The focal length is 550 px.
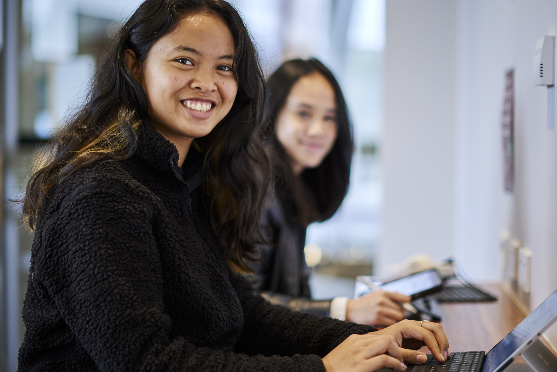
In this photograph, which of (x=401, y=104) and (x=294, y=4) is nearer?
(x=401, y=104)

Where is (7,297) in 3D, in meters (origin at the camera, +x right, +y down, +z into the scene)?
(-1.53, 0.63, 3.05)

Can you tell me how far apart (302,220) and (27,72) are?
80.5 inches

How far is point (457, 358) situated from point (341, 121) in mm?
1243

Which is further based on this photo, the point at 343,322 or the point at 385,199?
the point at 385,199

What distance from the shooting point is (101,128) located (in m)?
1.12

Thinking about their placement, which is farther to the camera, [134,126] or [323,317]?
[323,317]

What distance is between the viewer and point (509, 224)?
1.71 m

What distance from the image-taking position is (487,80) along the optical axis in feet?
6.90

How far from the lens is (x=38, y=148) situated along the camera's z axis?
3146 mm

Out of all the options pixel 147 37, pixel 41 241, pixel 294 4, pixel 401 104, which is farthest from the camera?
pixel 294 4

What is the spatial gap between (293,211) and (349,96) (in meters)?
3.96

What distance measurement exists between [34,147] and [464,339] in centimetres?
272

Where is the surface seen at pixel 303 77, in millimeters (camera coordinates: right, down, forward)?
(94, -411, 2077)

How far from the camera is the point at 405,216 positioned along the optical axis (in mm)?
2937

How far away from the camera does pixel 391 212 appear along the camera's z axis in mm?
2944

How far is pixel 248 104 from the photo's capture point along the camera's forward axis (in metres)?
1.37

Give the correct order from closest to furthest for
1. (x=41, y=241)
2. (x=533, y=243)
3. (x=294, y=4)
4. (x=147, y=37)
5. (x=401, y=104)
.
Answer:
(x=41, y=241)
(x=147, y=37)
(x=533, y=243)
(x=401, y=104)
(x=294, y=4)

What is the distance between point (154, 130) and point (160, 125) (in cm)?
12

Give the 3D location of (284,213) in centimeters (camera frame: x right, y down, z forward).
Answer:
(2, 10, 201)

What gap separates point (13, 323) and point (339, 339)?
2529mm

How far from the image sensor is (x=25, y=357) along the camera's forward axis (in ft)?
3.32

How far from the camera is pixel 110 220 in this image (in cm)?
89
